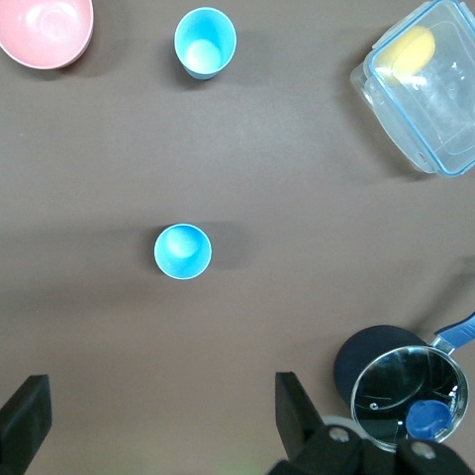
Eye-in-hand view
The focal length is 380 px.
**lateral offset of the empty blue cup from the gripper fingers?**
0.3 inches to the right

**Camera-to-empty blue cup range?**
Approximately 23.5 inches

